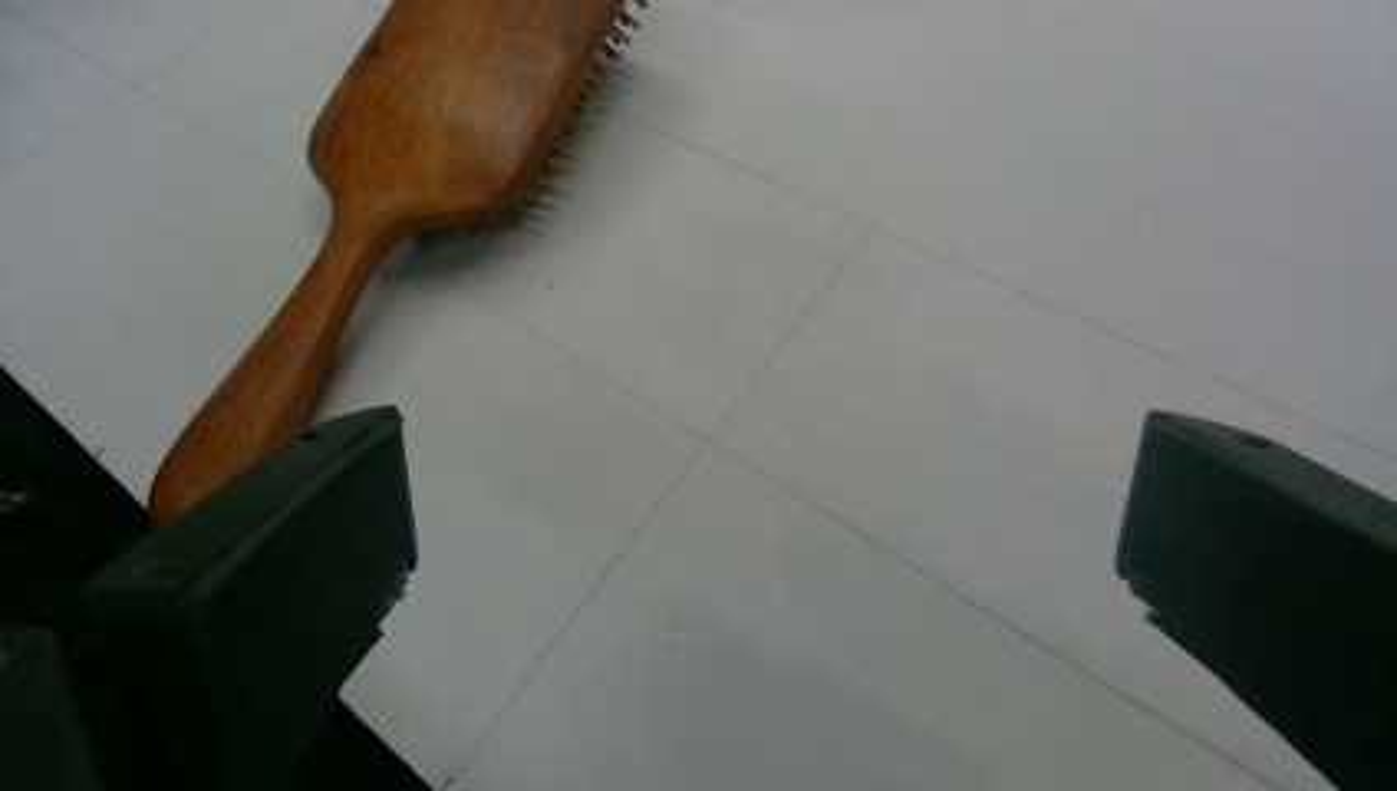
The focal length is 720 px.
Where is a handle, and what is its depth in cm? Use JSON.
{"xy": [248, 416], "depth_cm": 19.8}
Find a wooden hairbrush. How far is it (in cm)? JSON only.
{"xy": [469, 84], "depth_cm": 22.0}
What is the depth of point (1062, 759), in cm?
15.9
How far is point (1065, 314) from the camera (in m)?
0.213
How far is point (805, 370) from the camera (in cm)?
21.2
